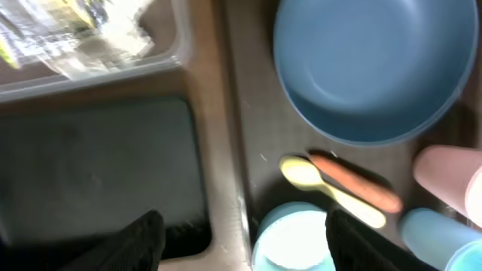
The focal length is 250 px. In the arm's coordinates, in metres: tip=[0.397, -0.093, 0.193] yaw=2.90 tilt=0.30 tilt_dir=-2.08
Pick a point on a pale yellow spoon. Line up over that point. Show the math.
Pale yellow spoon: at (300, 172)
Spot straight below the gripper: (228, 136)
Gap right in the image ≈ 0.086 m
Gap up in the image ≈ -0.042 m
Image right, in the arm's axes = (cos(yaw), sin(yaw)) = (cos(2.90), sin(2.90)) = (-0.971, 0.239)
Image up, in the arm's axes = (-sin(yaw), cos(yaw)) = (-0.239, -0.971)
Move = gap right × image right + gap up × image up = 0.086 × (-0.971, 0.239) + (-0.042) × (-0.239, -0.971) = (-0.073, 0.061) m
Goal = tip + move = (0.397, -0.093) + (-0.073, 0.061) = (0.324, -0.032) m
Distance to move = √((-0.073)² + 0.061²) = 0.095 m
Already lined up (within 0.02 m)? 0.095 ≥ 0.02, so no
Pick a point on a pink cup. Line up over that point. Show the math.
Pink cup: at (447, 168)
Spot straight below the gripper: (228, 136)
Gap right in the image ≈ 0.234 m
Gap up in the image ≈ -0.025 m
Image right, in the arm's axes = (cos(yaw), sin(yaw)) = (cos(2.90), sin(2.90)) = (-0.971, 0.239)
Image up, in the arm's axes = (-sin(yaw), cos(yaw)) = (-0.239, -0.971)
Move = gap right × image right + gap up × image up = 0.234 × (-0.971, 0.239) + (-0.025) × (-0.239, -0.971) = (-0.221, 0.080) m
Goal = tip + move = (0.397, -0.093) + (-0.221, 0.080) = (0.176, -0.013) m
Distance to move = √((-0.221)² + 0.080²) = 0.235 m
Already lined up (within 0.02 m)? 0.235 ≥ 0.02, so no
